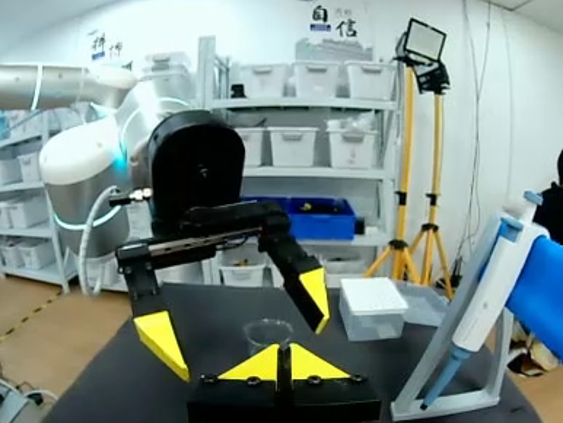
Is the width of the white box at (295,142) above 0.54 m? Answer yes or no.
no

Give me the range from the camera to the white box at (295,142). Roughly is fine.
1.7 m

